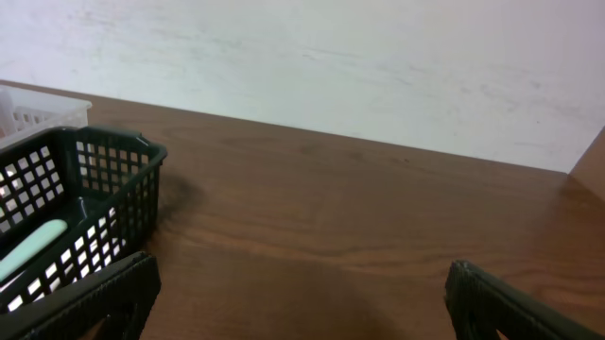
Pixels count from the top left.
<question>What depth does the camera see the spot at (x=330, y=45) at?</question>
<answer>approx. 538mm</answer>
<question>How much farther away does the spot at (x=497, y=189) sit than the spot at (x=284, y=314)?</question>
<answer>approx. 261mm</answer>
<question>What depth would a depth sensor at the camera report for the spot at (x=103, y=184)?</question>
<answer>approx. 344mm</answer>
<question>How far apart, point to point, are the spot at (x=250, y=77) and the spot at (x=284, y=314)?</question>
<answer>approx. 429mm</answer>
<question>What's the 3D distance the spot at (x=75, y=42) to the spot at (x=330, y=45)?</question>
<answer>approx. 463mm</answer>
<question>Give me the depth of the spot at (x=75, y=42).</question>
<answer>approx. 552mm</answer>
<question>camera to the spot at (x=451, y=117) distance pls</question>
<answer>approx. 597mm</answer>
